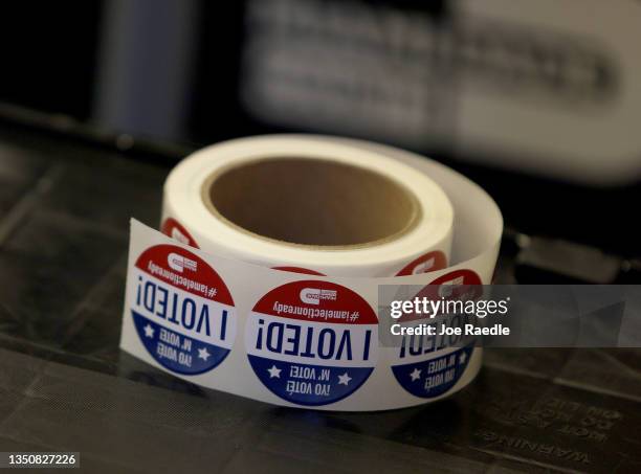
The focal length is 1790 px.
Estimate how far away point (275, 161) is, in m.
0.689
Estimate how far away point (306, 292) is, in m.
0.607
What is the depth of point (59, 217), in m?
0.729
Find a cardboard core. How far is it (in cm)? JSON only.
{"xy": [311, 202], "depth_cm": 70.1}
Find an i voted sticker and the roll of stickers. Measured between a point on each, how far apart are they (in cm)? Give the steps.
I voted sticker: at (312, 341), depth ≈ 61.1 cm
Roll of stickers: at (306, 270), depth ≈ 61.5 cm
Difference across the image ≈ 2.4 cm
Depth difference = 61.5 − 61.1 = 0.4 cm
Straight-line distance = √(difference across the image² + depth difference²) = √(2.4² + 0.4²) = 2.4 cm
